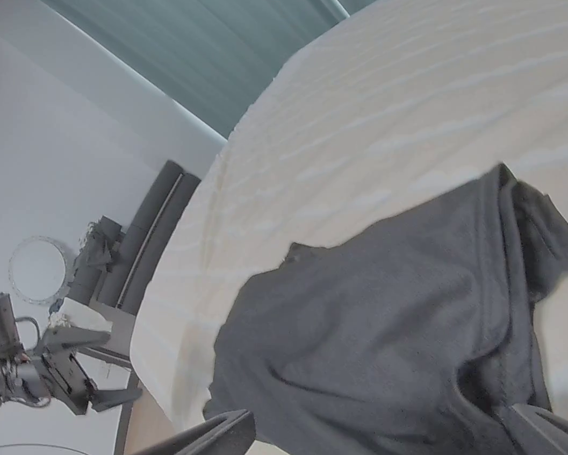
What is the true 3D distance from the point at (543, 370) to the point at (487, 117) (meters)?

0.219 meters

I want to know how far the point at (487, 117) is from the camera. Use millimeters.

202 millimeters

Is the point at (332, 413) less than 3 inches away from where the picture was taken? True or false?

False

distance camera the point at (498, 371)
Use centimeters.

9.2 centimeters

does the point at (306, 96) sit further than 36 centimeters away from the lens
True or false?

True

